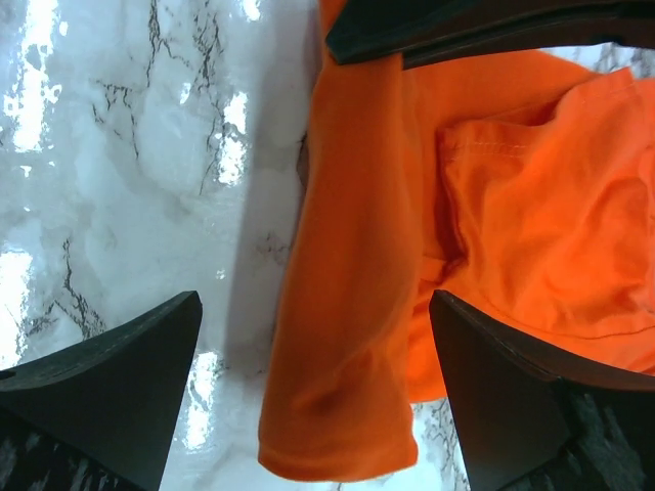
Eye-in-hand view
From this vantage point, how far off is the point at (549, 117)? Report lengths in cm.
That's 22.7 centimeters.
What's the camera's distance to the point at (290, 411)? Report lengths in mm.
Depth: 130 millimeters.
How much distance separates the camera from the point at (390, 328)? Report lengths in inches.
Estimated at 5.2 inches.
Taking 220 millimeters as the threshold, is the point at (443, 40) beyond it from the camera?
No
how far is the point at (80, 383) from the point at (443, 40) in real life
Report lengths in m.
Around 0.126 meters.
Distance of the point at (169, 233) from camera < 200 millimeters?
Yes
